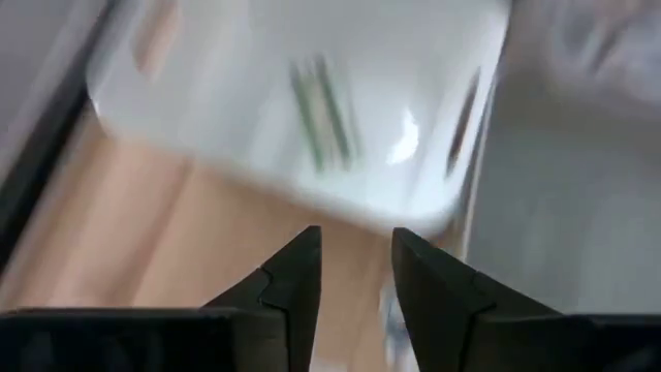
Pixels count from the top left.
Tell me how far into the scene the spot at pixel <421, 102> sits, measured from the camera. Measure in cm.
25.3 centimeters

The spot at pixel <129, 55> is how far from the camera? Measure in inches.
7.4 inches

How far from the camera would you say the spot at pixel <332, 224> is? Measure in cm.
24.9 centimeters

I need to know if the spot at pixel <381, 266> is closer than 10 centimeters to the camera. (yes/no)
no

